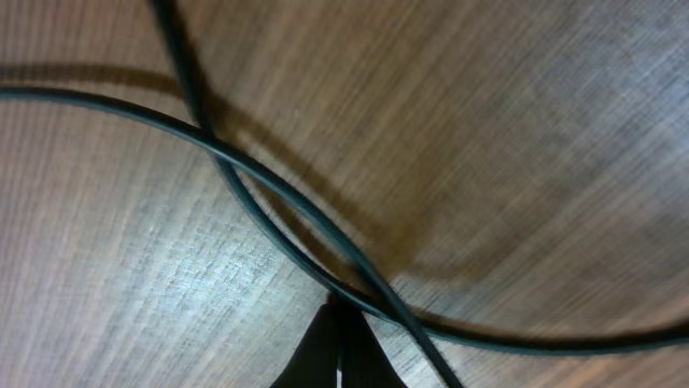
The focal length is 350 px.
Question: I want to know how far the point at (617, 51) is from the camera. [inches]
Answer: 2.5 inches

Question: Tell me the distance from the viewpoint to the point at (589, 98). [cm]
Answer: 6.7 centimeters

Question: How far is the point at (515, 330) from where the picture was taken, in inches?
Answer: 3.5 inches

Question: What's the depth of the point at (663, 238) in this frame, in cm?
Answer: 7.5 centimeters

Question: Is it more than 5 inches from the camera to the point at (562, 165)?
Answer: nope

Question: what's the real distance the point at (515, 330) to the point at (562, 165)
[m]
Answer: 0.044 meters

